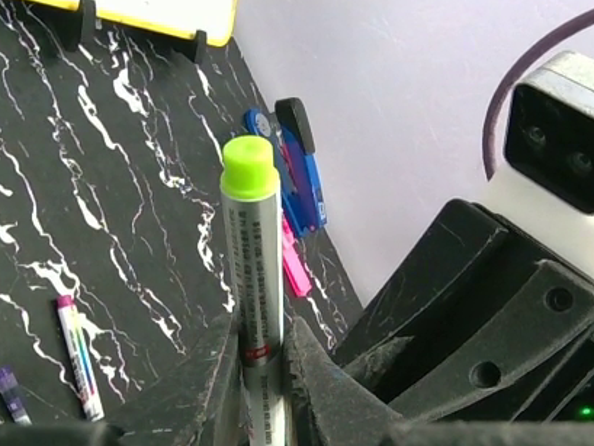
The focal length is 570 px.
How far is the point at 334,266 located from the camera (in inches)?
27.75

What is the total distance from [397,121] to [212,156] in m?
0.255

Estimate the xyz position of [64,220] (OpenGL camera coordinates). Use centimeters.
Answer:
(-15.4, 0.2, -37.1)

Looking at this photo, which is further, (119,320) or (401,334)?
(119,320)

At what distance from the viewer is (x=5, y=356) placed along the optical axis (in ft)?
0.995

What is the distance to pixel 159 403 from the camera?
8.3 centimetres

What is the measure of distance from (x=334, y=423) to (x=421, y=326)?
4.98 inches

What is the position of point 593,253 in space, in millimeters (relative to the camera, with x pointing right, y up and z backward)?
(98, -10, -192)

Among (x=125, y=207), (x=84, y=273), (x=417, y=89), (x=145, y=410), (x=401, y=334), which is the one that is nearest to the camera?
(x=145, y=410)

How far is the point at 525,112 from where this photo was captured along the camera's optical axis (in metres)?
0.193

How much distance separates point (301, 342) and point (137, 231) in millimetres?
335

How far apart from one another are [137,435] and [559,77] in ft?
0.558

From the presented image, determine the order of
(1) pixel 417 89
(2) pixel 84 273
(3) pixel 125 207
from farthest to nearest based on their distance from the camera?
(1) pixel 417 89
(3) pixel 125 207
(2) pixel 84 273

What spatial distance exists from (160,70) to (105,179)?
149 millimetres

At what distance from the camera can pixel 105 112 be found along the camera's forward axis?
438 mm

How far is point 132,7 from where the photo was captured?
0.455 meters

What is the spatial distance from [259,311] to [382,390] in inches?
3.44

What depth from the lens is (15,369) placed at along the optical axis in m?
0.306

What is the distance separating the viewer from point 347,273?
78.2 centimetres

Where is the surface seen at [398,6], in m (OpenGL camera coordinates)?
(0.112, 0.239, -0.649)

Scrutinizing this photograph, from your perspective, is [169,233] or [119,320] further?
[169,233]

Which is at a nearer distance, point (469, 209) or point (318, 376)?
point (318, 376)

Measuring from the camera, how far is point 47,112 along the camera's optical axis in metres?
0.388
